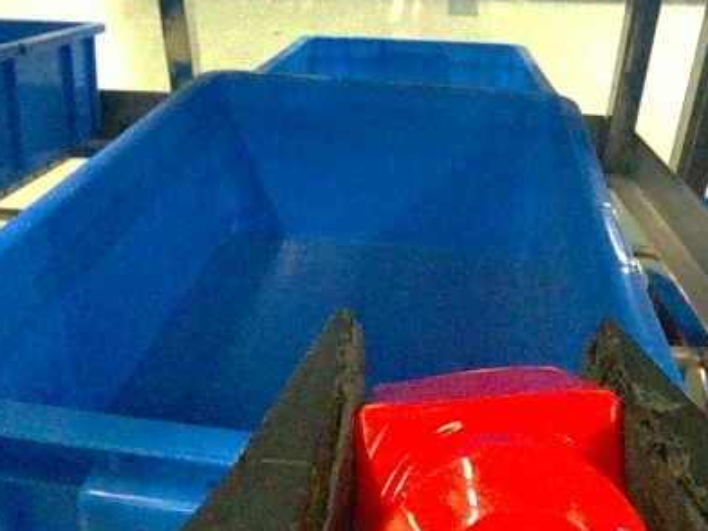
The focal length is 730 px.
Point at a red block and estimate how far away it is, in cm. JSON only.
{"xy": [492, 479], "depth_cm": 6.8}
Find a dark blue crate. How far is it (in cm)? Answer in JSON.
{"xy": [29, 109], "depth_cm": 90.9}
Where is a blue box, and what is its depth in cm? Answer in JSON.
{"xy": [150, 349], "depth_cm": 52.5}
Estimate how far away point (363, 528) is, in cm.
7.6
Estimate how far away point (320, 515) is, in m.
0.068
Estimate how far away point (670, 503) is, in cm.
6.8
